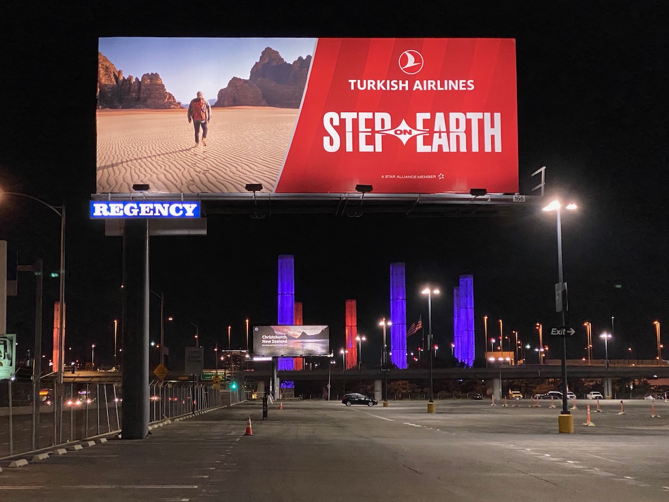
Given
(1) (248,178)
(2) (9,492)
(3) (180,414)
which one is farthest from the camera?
(3) (180,414)

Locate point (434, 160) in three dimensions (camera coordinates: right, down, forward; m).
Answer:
(3.09, -2.83, 27.40)

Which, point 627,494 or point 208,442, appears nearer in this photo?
point 627,494

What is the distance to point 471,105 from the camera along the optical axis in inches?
1090

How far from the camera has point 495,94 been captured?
91.5 ft

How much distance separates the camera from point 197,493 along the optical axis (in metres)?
14.4

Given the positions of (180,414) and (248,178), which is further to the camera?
(180,414)

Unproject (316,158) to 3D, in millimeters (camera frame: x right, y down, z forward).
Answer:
(-554, -2892, 27389)

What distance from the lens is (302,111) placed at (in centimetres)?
2791

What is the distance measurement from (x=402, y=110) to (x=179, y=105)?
23.5 ft

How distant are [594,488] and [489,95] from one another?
1541 cm

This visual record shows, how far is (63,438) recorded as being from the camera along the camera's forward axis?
3090 centimetres

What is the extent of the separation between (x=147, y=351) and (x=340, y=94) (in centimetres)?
1052

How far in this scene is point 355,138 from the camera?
2738 centimetres

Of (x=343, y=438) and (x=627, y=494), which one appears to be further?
(x=343, y=438)

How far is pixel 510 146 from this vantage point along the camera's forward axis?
27803 mm

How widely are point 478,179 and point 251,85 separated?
7822mm

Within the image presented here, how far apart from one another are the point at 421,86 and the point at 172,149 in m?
8.09

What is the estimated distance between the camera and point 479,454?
76.3ft

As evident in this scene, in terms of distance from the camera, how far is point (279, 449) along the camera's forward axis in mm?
24851

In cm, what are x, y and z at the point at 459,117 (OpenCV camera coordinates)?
(389, -419, 2760)

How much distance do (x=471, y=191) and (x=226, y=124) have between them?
802cm

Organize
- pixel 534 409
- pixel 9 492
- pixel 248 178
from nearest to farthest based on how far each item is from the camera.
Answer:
pixel 9 492
pixel 248 178
pixel 534 409
